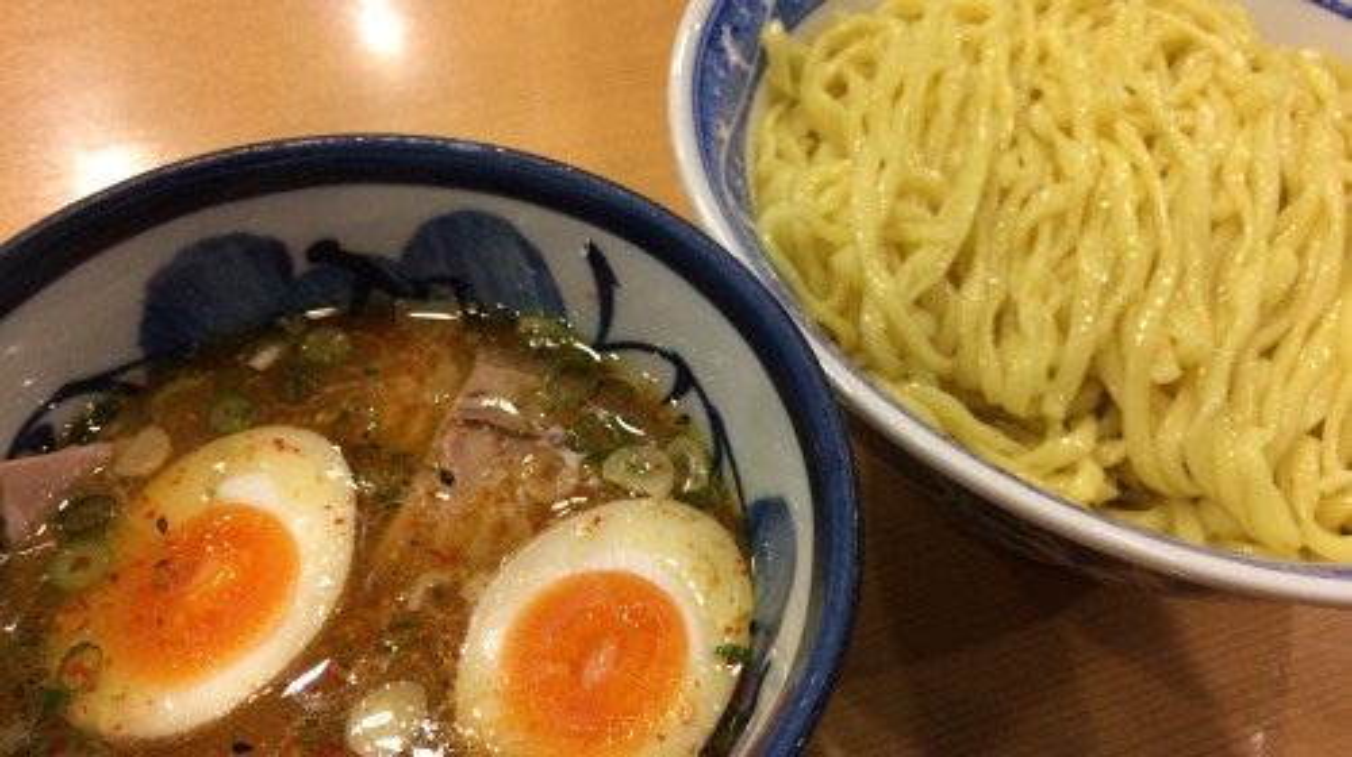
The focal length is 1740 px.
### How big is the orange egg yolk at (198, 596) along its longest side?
close to 3.2 cm

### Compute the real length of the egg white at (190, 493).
5.4 cm, roughly.

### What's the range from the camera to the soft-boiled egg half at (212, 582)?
Approximately 25.2 cm.

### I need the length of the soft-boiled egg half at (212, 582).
5.4 cm or so.

